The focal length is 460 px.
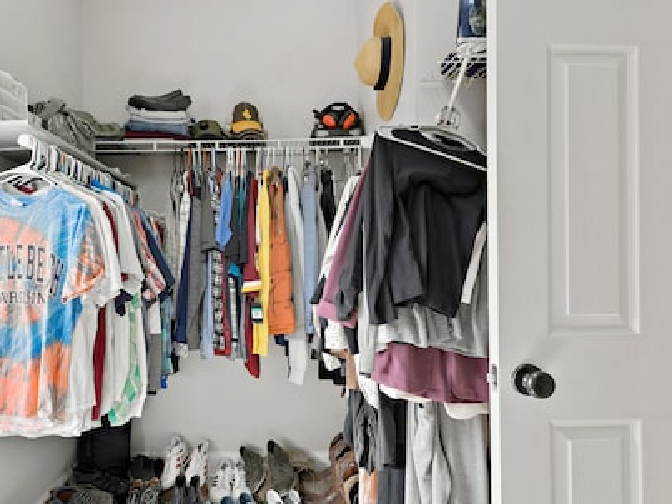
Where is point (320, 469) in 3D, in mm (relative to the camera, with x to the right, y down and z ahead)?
(-99, 1202, 2483)

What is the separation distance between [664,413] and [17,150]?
209cm

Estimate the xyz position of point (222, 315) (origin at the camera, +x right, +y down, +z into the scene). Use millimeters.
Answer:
(-514, 283, 1973)

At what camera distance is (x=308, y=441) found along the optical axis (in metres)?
2.53

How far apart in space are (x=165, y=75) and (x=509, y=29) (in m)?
2.04

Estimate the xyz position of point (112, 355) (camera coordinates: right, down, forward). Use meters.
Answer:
(-0.77, 0.36, 1.46)

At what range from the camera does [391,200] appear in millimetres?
1078

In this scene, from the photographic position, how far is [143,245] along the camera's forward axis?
1.58 metres

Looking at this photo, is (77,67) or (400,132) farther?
(77,67)

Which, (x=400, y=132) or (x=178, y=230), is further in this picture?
(x=178, y=230)

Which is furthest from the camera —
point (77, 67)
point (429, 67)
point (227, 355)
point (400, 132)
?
point (77, 67)

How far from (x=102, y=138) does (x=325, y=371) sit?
5.10ft

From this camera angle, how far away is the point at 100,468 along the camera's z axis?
213 cm

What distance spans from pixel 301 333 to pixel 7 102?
4.69ft

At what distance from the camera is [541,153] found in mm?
1021

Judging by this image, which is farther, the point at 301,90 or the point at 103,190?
the point at 301,90

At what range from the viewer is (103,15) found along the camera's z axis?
8.06 feet

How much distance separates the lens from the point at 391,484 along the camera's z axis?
141 centimetres

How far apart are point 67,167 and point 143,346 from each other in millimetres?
708

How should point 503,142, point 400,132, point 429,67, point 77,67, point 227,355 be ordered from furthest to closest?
1. point 77,67
2. point 227,355
3. point 429,67
4. point 400,132
5. point 503,142

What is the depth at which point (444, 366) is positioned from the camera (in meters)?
1.14

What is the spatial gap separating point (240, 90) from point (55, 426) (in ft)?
6.39

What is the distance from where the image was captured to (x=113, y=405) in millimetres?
1502
